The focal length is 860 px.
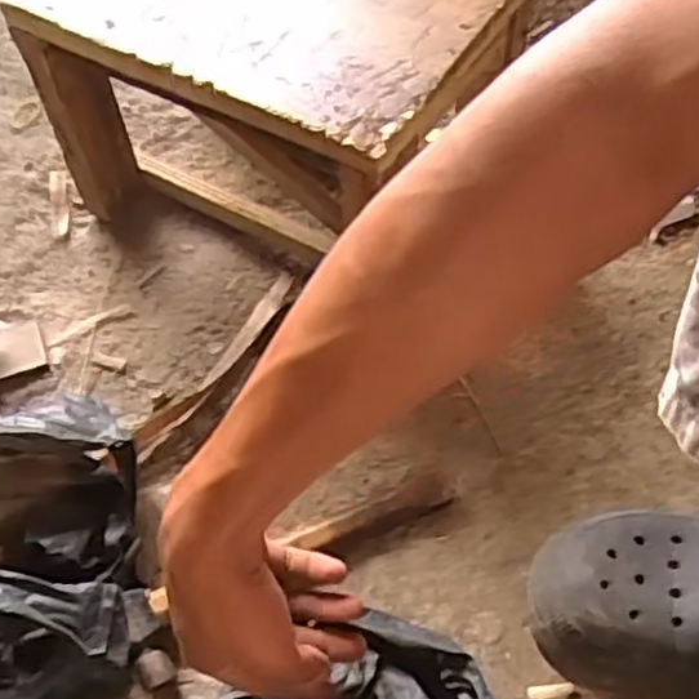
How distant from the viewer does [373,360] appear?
0.32m

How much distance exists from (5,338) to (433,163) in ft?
1.83

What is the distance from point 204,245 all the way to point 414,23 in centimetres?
28.7

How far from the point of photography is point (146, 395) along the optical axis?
2.308 feet

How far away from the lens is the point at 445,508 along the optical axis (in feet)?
2.02

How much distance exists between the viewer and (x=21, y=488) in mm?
595

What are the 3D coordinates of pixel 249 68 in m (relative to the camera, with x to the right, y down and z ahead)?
(-0.065, -0.184, 0.581)

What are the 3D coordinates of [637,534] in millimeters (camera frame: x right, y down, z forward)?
(184, 119, 533)

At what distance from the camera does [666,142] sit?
0.847ft

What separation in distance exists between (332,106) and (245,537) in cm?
29.4

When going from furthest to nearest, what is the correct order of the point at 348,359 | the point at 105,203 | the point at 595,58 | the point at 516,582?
1. the point at 105,203
2. the point at 516,582
3. the point at 348,359
4. the point at 595,58

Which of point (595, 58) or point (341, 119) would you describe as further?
point (341, 119)

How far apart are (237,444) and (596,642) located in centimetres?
27.4

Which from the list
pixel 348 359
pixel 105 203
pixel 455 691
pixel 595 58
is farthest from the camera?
pixel 105 203

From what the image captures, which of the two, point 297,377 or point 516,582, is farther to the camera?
point 516,582

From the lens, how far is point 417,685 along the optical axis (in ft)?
1.72

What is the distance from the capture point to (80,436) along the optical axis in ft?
1.91

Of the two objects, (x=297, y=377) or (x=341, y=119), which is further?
(x=341, y=119)

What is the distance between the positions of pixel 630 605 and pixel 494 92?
1.129 feet

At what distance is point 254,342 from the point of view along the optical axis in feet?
2.33

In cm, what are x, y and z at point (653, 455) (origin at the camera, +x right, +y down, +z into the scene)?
(22.8, 8.1, 63.0)

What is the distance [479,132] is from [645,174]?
5.4 cm

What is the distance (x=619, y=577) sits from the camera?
50.7 cm
